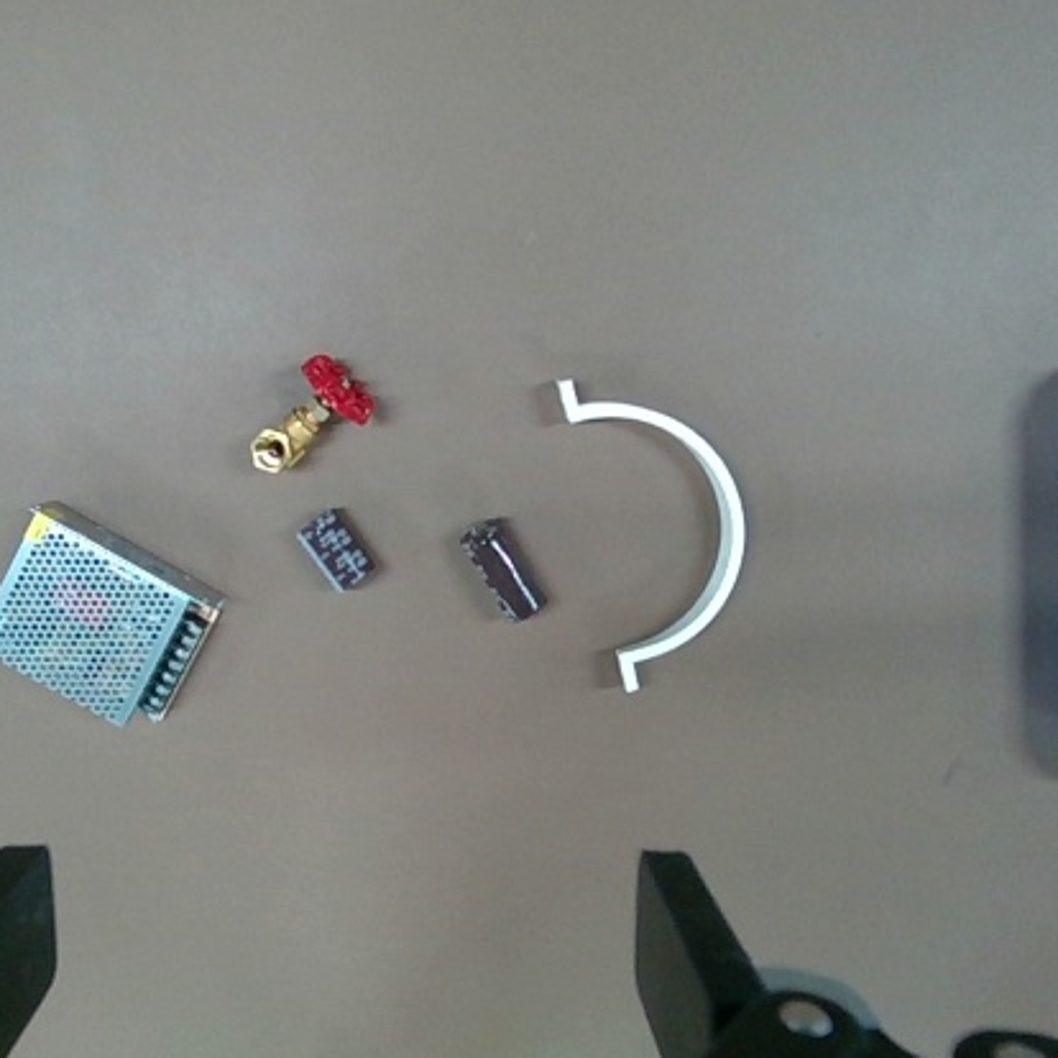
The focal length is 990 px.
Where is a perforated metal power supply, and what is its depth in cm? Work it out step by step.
Position in the image: (95, 619)
Edge pixels: (8, 570), (187, 668)
Apparent span = sqrt((187 - 8)^2 + (668 - 570)^2) = 204 px
Real span ≈ 12.7 cm
Distance = focal length * real span / apparent span = 990 * 12.7 / 204 = 61.6 cm
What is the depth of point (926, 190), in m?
0.589
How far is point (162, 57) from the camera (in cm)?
59.9
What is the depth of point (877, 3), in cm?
57.5
